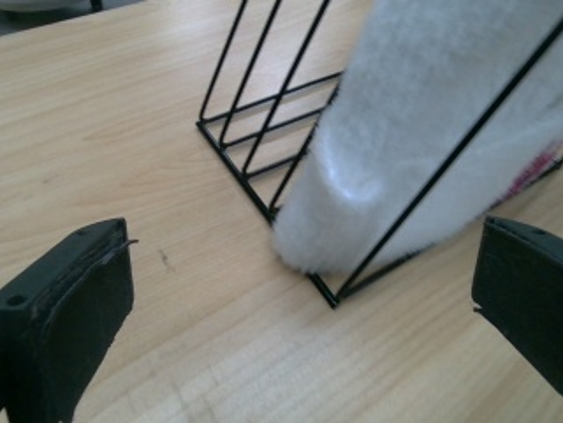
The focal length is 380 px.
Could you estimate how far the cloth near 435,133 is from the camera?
The depth is 0.16 m.
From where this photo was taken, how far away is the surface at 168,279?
Its depth is about 0.20 m.
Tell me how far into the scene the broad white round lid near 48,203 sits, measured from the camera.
I'd need a view that shows the broad white round lid, and this one doesn't.
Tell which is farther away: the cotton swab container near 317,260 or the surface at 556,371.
I can't see the cotton swab container here.
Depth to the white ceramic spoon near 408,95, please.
This image doesn't seem to have a white ceramic spoon in it.
